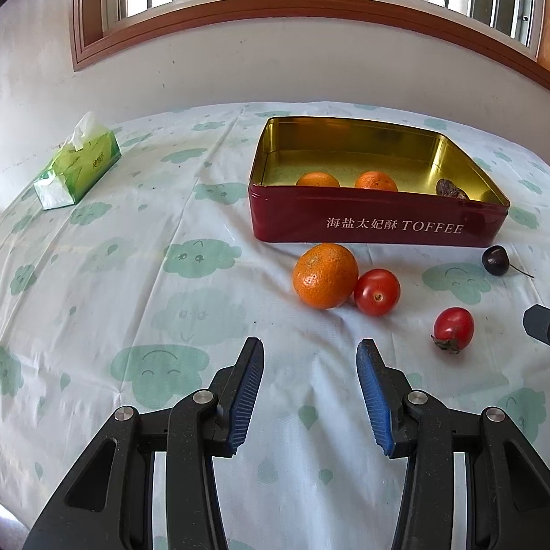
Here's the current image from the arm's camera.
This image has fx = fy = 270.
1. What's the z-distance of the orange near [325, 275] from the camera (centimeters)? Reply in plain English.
The depth of the orange near [325, 275] is 15.8 cm.
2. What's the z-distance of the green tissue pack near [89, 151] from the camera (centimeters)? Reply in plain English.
The depth of the green tissue pack near [89, 151] is 27.0 cm.
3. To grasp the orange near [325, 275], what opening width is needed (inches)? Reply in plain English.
To fit around the orange near [325, 275], the fingers should spread 1.5 in.
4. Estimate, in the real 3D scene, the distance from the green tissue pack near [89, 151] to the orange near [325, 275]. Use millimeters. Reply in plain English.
distance from the green tissue pack near [89, 151] to the orange near [325, 275] is roughly 394 mm
